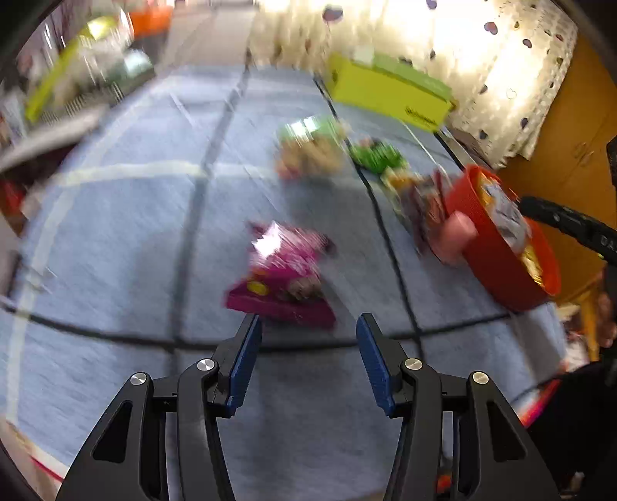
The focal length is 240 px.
How far is point (142, 346) from me, looking through this camera? In centimetres, please. Reply in plain English.
It's roughly 11.0 centimeters from the lens.
Which one is farther, camera-wise: point (345, 277) or point (315, 84)? Reply in plain English.
Point (315, 84) is deeper.
Given point (192, 157) and point (205, 253), return the one closer to the camera. Reply in plain English.
That would be point (205, 253).
